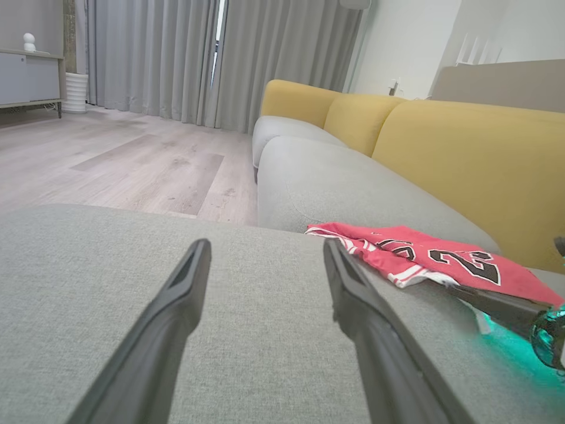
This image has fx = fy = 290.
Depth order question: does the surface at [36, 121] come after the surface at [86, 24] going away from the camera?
No.
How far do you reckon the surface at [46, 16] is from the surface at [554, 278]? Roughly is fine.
3.7 m
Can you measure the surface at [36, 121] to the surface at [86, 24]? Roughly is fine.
approx 1.6 m
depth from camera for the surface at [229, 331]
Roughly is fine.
Approximately 0.2 m.
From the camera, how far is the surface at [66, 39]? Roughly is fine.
About 2.5 m from the camera.
